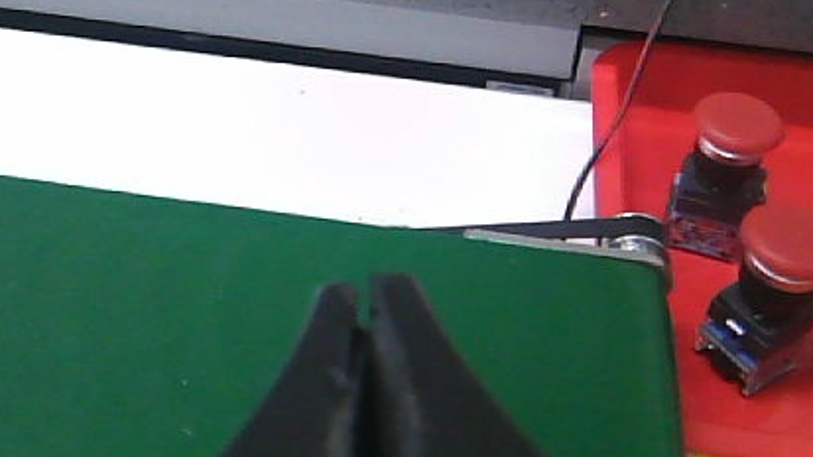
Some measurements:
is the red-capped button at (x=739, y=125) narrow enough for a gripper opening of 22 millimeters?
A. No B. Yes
A. No
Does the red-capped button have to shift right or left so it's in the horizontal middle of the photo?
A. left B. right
A. left
